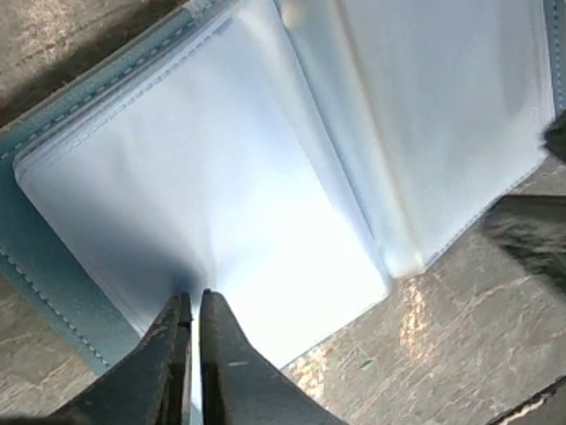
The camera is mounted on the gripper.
**At what distance from the camera does the surface at (31,33) appear in m? Answer in JSON.**
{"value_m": 0.111}

**Is the surface at (91,165) or the surface at (308,355) the nearer one? Answer in JSON.**
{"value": "surface at (91,165)"}

**The surface at (319,367) and the surface at (304,214): which one is nearer to the camera? Answer in JSON.**
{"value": "surface at (304,214)"}

**Checking: how far is the surface at (413,137) from my camera right now in m? Answer in JSON.**
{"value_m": 0.165}

**distance from camera to the surface at (47,88) in m? Answer in JSON.**
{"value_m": 0.117}

